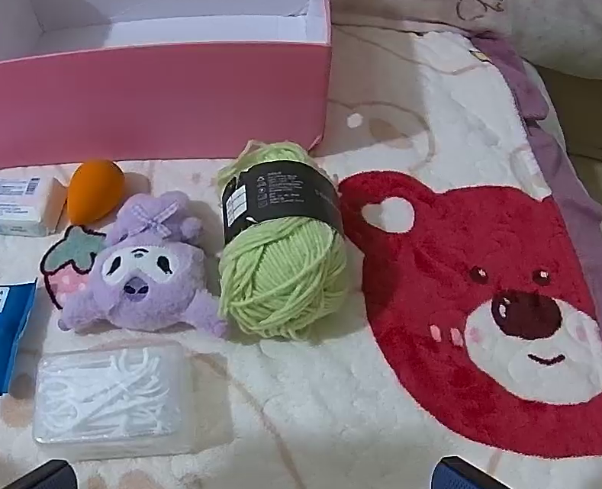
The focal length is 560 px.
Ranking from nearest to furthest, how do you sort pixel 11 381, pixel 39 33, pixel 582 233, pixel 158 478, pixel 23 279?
pixel 158 478, pixel 11 381, pixel 23 279, pixel 582 233, pixel 39 33

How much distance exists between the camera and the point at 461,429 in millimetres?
312

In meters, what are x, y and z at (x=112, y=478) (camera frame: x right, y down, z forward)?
(-0.106, 0.130, 0.289)

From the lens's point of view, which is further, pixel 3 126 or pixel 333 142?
pixel 333 142

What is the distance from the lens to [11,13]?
457 mm

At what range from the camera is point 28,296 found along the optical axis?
34.6cm

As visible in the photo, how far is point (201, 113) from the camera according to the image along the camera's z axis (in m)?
0.391

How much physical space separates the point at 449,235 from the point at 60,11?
1.419 ft

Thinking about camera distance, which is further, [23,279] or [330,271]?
[23,279]

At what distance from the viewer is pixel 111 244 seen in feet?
1.181

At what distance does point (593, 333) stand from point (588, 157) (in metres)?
0.560

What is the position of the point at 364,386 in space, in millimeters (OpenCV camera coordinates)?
(38, 83, 328)

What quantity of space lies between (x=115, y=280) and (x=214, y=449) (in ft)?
0.388

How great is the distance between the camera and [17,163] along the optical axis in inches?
16.57

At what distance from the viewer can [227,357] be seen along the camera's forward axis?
0.337 meters

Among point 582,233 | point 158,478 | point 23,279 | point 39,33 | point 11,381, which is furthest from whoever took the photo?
point 39,33

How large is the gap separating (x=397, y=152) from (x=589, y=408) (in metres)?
0.235

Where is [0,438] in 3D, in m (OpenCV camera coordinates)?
(-0.184, 0.114, 0.298)

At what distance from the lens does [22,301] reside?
1.126 feet

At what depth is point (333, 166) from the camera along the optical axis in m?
0.430

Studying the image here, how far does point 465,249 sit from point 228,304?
0.570 feet

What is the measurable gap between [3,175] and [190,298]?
22.0 centimetres

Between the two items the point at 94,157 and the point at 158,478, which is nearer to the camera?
the point at 158,478
